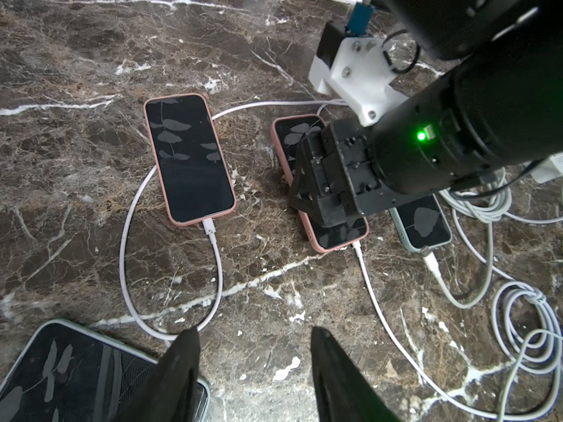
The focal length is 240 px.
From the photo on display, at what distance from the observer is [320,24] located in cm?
43.0

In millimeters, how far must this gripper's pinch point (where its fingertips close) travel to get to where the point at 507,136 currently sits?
139

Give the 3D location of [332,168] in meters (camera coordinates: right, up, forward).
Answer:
(0.036, 0.029, 0.177)

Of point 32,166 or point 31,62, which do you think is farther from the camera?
point 31,62

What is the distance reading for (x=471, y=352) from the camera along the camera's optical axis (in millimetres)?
302

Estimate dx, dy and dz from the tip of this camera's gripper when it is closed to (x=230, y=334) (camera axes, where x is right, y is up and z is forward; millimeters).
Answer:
(-38, -62, 128)

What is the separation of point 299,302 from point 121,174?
0.755 feet

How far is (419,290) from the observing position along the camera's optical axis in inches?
12.13

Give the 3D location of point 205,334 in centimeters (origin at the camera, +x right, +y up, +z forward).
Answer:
(-7.2, -10.8, 21.7)

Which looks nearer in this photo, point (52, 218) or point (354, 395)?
point (354, 395)

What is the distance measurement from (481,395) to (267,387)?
0.239 m

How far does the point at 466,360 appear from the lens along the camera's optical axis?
0.972 ft

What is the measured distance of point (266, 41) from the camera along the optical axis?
0.373 metres

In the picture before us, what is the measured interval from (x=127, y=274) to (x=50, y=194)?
110mm

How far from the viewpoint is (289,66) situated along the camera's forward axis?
1.212 feet

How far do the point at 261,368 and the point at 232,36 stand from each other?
0.416m

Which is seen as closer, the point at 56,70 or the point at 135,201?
the point at 135,201

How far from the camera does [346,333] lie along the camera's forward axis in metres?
0.261

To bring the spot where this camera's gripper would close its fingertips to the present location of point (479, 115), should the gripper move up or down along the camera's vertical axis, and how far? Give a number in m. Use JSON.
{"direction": "up", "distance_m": 0.090}

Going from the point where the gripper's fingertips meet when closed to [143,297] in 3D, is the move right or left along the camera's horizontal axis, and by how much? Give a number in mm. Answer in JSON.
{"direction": "left", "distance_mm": 118}

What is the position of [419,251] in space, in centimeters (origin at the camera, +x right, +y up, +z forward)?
(17.0, -4.7, 32.0)

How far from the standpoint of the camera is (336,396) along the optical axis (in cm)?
7.4

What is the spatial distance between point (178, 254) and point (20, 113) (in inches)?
8.94

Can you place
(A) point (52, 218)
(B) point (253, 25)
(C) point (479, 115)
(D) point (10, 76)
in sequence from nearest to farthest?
(C) point (479, 115), (A) point (52, 218), (D) point (10, 76), (B) point (253, 25)

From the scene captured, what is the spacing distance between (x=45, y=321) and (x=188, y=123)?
0.222m

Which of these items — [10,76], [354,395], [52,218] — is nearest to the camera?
[354,395]

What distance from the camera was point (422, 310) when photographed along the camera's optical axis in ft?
0.983
